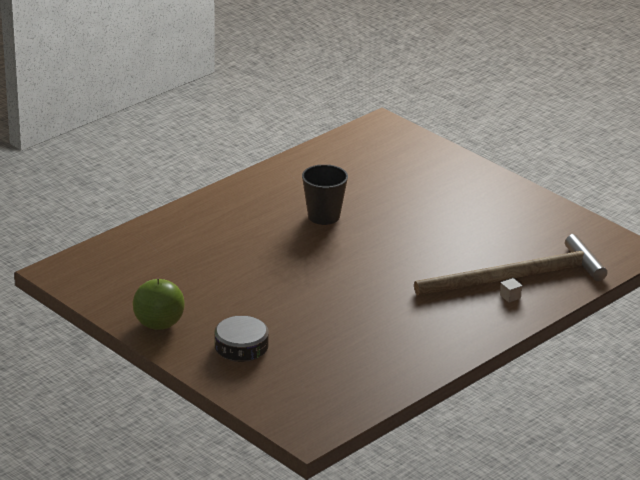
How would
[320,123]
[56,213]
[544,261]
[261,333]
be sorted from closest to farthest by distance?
1. [261,333]
2. [544,261]
3. [56,213]
4. [320,123]

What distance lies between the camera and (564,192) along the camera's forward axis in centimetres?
507.6

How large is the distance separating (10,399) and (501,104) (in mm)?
1718

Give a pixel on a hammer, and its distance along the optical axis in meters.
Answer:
(518, 269), 3.501 meters

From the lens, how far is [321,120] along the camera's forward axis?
5.36m

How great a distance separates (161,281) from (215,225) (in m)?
0.31

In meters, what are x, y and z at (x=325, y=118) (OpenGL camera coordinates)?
(0.014, 0.309, -5.368)

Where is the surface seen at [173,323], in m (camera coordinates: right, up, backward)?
(-0.232, -0.132, -3.346)

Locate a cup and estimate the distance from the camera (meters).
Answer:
[324,192], 3.603 meters

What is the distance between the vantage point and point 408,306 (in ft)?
11.28

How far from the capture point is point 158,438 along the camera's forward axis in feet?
13.83

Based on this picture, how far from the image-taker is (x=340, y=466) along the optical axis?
415.1cm

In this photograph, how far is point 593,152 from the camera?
5.25 m

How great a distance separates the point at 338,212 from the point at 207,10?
1916 mm

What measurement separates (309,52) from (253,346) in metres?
2.50

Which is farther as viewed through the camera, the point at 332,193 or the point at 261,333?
the point at 332,193

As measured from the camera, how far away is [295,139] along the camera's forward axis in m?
5.27

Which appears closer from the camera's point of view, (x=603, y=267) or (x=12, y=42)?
(x=603, y=267)

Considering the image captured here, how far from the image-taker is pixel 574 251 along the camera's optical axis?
140.15 inches
